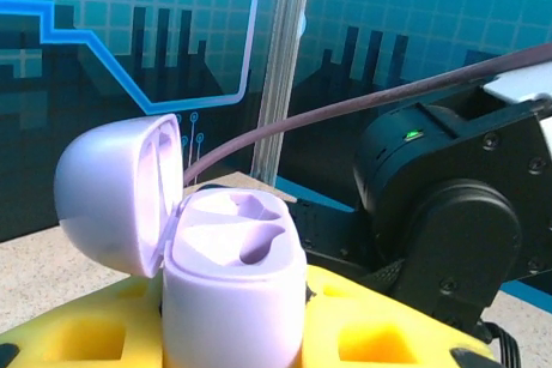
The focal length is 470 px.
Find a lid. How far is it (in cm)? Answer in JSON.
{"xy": [120, 172], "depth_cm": 7.2}
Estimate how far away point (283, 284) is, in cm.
6.4
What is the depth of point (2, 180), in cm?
55.8
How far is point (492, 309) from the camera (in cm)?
56.4
